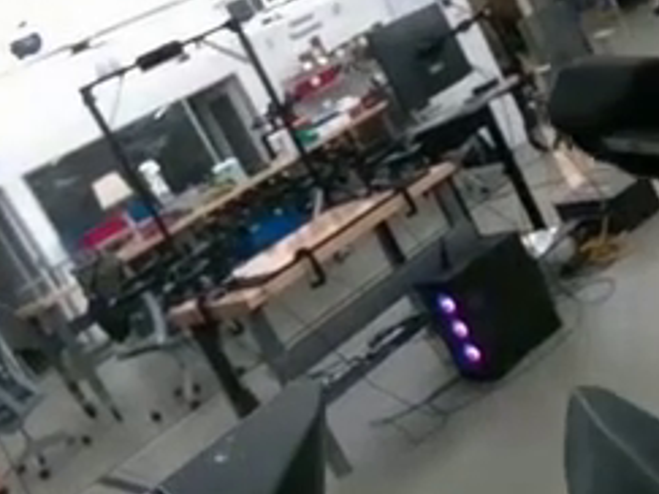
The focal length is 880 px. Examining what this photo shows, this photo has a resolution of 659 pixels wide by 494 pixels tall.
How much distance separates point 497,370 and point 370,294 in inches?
24.06

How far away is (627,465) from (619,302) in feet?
12.72

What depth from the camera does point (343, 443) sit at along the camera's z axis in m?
3.84

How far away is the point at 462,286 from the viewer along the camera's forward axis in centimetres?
350.3

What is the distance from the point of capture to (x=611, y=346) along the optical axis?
3.40m

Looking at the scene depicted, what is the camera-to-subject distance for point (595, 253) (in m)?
4.17

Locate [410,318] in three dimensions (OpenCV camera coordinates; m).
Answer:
(0.360, 0.316, 3.815)

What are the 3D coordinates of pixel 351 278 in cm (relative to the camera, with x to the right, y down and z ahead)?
(9.8, 13.5, 370.6)

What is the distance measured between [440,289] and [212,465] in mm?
3448

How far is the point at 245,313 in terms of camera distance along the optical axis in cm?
334.1

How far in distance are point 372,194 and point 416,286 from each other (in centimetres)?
52.2

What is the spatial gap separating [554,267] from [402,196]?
990 mm

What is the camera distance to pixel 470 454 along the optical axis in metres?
3.16

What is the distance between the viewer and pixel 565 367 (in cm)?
342.8

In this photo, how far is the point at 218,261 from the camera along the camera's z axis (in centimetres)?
401.3

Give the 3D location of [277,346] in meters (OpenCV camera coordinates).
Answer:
(-0.197, 0.393, 3.472)

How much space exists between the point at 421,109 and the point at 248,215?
932 millimetres

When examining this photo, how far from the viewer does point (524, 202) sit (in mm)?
4278
